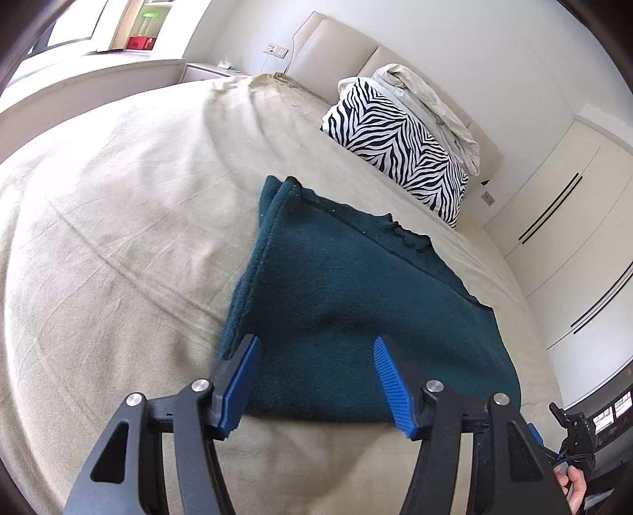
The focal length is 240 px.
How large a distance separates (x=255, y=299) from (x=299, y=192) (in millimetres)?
150

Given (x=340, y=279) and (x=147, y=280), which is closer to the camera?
(x=147, y=280)

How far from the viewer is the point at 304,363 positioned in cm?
15.9

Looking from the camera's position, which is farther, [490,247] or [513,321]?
[490,247]

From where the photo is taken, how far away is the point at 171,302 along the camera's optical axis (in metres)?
0.134

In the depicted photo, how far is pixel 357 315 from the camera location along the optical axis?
0.205 meters

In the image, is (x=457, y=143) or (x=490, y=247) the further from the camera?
(x=490, y=247)

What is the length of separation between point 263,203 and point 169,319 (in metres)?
0.159

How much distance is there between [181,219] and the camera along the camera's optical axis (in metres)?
0.176

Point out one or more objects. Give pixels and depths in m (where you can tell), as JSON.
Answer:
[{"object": "padded headboard", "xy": [336, 44]}, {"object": "dark teal fleece garment", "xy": [356, 301], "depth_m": 0.212}, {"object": "rumpled white duvet", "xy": [431, 103], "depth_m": 0.705}, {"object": "beige bed sheet", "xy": [118, 238], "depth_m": 0.132}, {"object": "zebra-print pillow", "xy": [399, 147], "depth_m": 0.678}]

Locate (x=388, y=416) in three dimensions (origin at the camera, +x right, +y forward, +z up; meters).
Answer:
(0.058, 0.165, -0.115)

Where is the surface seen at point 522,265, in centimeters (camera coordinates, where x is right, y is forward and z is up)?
(182.5, 157.9, 7.9)

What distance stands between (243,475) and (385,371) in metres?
0.098

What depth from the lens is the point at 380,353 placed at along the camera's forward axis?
0.355 ft

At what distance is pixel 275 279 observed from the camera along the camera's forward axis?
7.06 inches

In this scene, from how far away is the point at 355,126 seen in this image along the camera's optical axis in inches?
25.52

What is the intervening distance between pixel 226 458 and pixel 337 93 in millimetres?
1804

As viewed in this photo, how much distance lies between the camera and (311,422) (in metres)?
0.138
